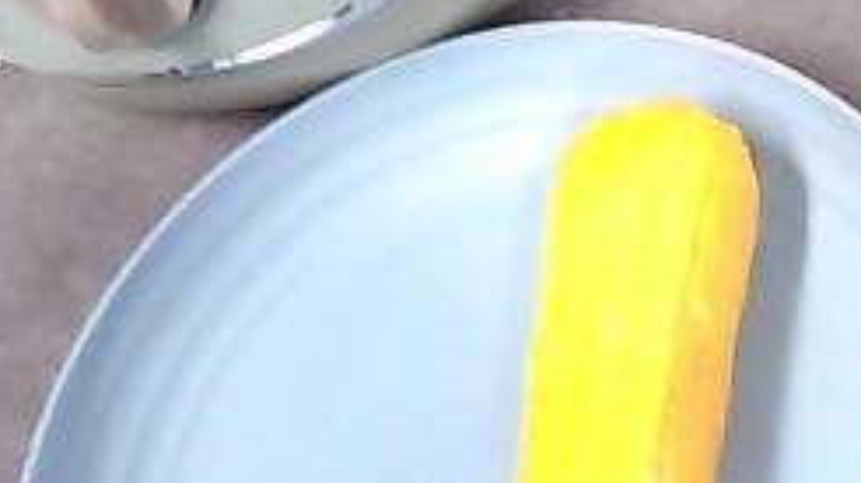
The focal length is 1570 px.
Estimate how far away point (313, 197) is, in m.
0.359
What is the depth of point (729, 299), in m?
0.299
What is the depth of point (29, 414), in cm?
37.0
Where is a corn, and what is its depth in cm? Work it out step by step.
Pixel: (652, 204)
Edge pixels: (522, 440), (716, 466)
Apparent size = sqrt((716 - 522)**2 + (466 - 440)**2) = 196 px
Physical size ~ 3.5 cm
Depth = focal length * physical size / apparent size = 1570 * 3.5 / 196 = 28.0 cm
